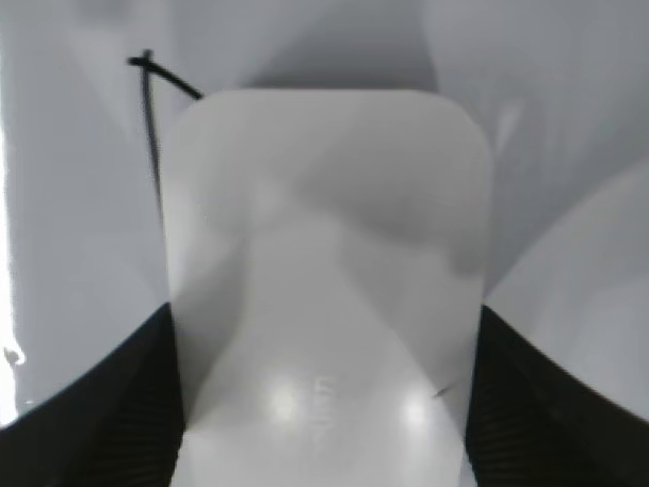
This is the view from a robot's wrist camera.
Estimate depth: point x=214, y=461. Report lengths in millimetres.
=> 112 millimetres.
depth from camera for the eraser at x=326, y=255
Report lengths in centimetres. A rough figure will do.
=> 9 centimetres.
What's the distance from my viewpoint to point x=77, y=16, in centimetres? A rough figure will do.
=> 10 centimetres.
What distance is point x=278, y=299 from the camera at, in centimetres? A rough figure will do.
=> 10 centimetres.
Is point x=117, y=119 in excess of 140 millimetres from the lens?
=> No.
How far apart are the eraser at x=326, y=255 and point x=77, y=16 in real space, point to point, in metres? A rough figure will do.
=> 0.07 metres.
